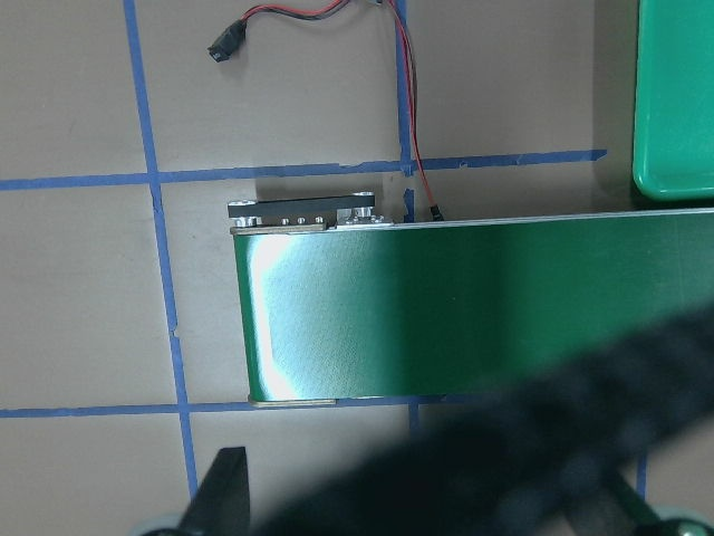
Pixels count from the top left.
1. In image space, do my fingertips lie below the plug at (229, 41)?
yes
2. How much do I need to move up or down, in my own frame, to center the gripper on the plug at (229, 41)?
9in up
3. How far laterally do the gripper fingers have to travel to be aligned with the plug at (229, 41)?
5in to the left
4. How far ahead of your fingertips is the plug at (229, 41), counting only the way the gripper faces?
12in
